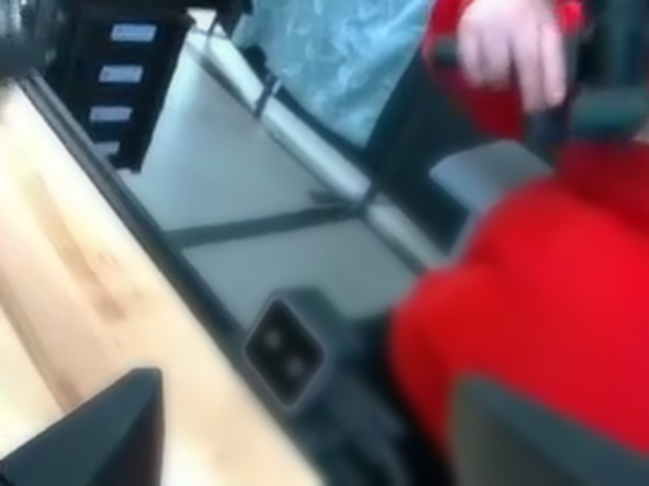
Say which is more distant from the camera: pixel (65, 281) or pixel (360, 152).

Pixel (360, 152) is further away.

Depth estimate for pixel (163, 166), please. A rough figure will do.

Maybe 2166 millimetres.

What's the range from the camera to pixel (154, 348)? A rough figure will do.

Somewhere near 377 millimetres.

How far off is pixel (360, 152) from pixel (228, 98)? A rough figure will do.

Straight line: 526 millimetres.

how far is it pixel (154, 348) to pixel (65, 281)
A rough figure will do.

Best guess: 60 millimetres.

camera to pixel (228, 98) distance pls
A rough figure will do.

Estimated at 2704 millimetres.

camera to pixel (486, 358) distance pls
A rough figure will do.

Depth: 480 millimetres.

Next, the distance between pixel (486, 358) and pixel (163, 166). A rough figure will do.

Looks like 1797 millimetres.

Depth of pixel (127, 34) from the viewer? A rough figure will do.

About 706 millimetres.

